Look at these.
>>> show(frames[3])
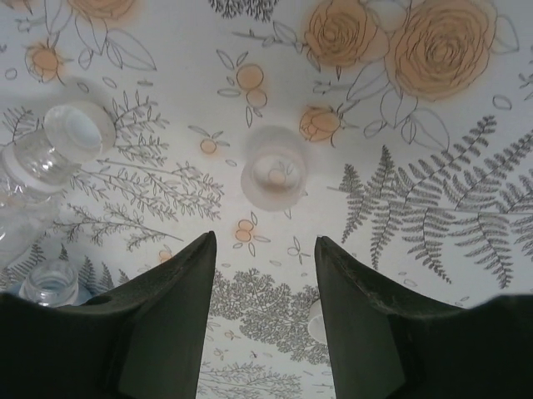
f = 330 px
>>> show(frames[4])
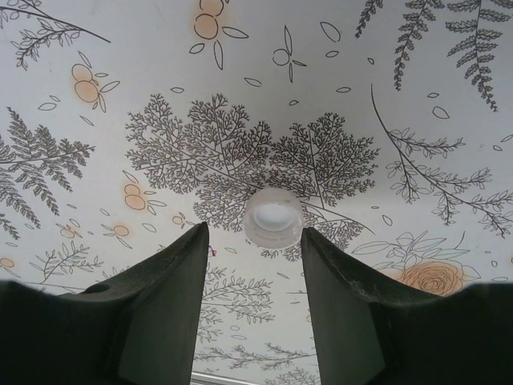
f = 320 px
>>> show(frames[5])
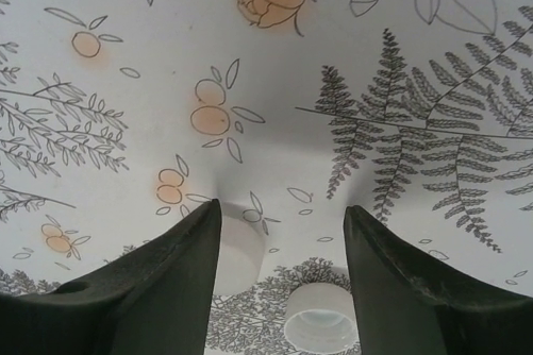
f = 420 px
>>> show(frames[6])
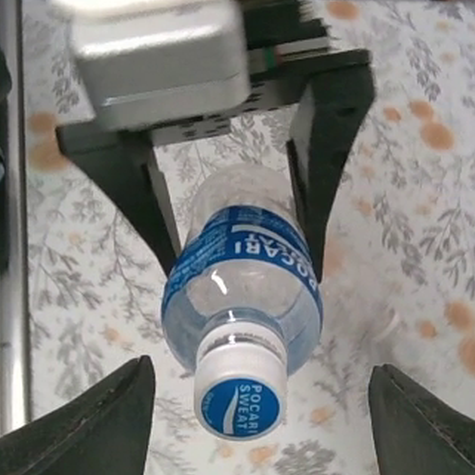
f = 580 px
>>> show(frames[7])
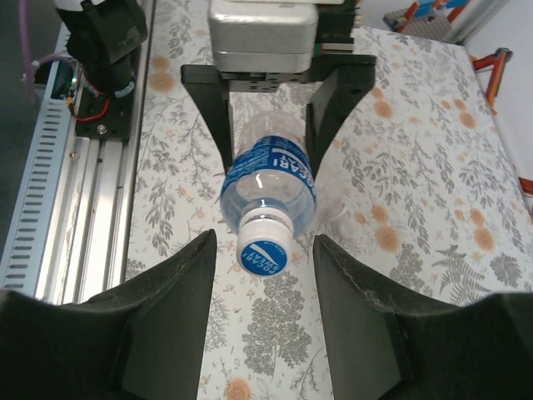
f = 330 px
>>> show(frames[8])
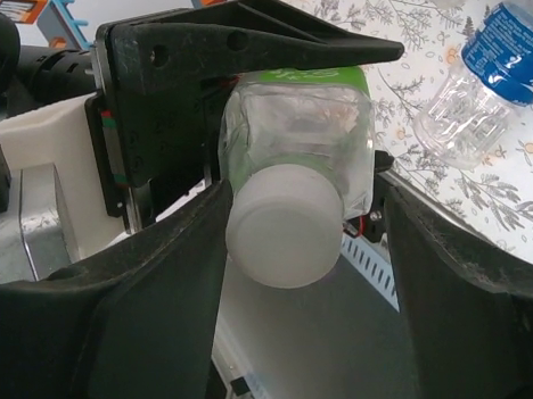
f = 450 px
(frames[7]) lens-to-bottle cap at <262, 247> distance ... 16.6 cm.
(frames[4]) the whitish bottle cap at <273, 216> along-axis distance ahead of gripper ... 1.4 cm.
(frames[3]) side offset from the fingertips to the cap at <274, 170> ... 0.5 cm right.
